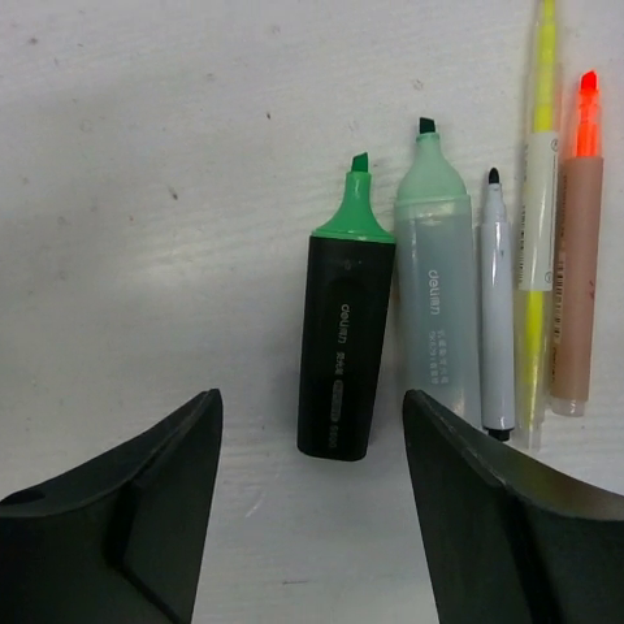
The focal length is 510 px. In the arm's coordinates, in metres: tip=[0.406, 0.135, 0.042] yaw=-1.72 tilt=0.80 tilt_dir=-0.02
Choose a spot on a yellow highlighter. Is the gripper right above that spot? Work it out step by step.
Yellow highlighter: pixel (534, 280)
Spot straight below the gripper: (318, 371)
Offset right in the picture ~ 0.069 m
Offset up in the picture ~ 0.029 m
Picture right, in the arm's axes = (cos(yaw), sin(yaw)) = (cos(-1.72), sin(-1.72)) = (-0.149, -0.989)
Picture up, in the arm's axes = (-sin(yaw), cos(yaw)) = (0.989, -0.149)
Move = offset right * picture right + offset up * picture up = 0.069 * (-0.149, -0.989) + 0.029 * (0.989, -0.149) = (0.018, -0.073) m
New position = tip + move = (0.406, 0.135) + (0.018, -0.073) = (0.424, 0.062) m
Distance to move = sqrt(0.018**2 + (-0.073)**2) = 0.075 m
Lined up (within 0.02 m)? 0.075 >= 0.02, so no
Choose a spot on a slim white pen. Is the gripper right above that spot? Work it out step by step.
Slim white pen: pixel (497, 260)
Spot straight below the gripper: (318, 371)
Offset right in the picture ~ 0.056 m
Offset up in the picture ~ 0.035 m
Picture right, in the arm's axes = (cos(yaw), sin(yaw)) = (cos(-1.72), sin(-1.72)) = (-0.149, -0.989)
Picture up, in the arm's axes = (-sin(yaw), cos(yaw)) = (0.989, -0.149)
Move = offset right * picture right + offset up * picture up = 0.056 * (-0.149, -0.989) + 0.035 * (0.989, -0.149) = (0.026, -0.061) m
New position = tip + move = (0.406, 0.135) + (0.026, -0.061) = (0.432, 0.074) m
Distance to move = sqrt(0.026**2 + (-0.061)**2) = 0.066 m
Lined up (within 0.02 m)? 0.066 >= 0.02, so no
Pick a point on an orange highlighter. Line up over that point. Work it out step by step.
Orange highlighter: pixel (581, 172)
Spot straight below the gripper: (318, 371)
Offset right in the picture ~ 0.081 m
Offset up in the picture ~ 0.062 m
Picture right, in the arm's axes = (cos(yaw), sin(yaw)) = (cos(-1.72), sin(-1.72)) = (-0.149, -0.989)
Picture up, in the arm's axes = (-sin(yaw), cos(yaw)) = (0.989, -0.149)
Move = offset right * picture right + offset up * picture up = 0.081 * (-0.149, -0.989) + 0.062 * (0.989, -0.149) = (0.049, -0.089) m
New position = tip + move = (0.406, 0.135) + (0.049, -0.089) = (0.455, 0.046) m
Distance to move = sqrt(0.049**2 + (-0.089)**2) = 0.102 m
Already lined up (within 0.02 m)? 0.102 >= 0.02, so no
